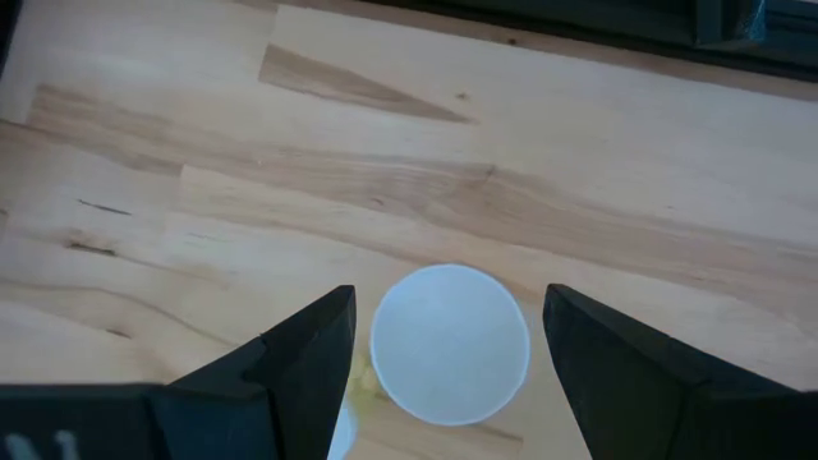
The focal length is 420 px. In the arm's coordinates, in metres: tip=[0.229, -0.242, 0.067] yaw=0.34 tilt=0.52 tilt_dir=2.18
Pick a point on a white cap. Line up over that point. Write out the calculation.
White cap: pixel (450, 345)
Spot straight below the gripper: (455, 302)
Error right in the image ≈ -0.001 m
Error up in the image ≈ -0.012 m
Image right, in the arm's axes = (cos(yaw), sin(yaw)) = (cos(0.34), sin(0.34)) = (0.943, 0.333)
Image up, in the arm's axes = (-sin(yaw), cos(yaw)) = (-0.333, 0.943)
Move = error right × image right + error up × image up = -0.001 × (0.943, 0.333) + (-0.012) × (-0.333, 0.943) = (0.003, -0.012) m
Goal = tip + move = (0.229, -0.242) + (0.003, -0.012) = (0.232, -0.254) m
Distance to move = √(0.003² + (-0.012)²) = 0.012 m
Lined up before the move (within 0.02 m)? 0.012 < 0.02, so yes
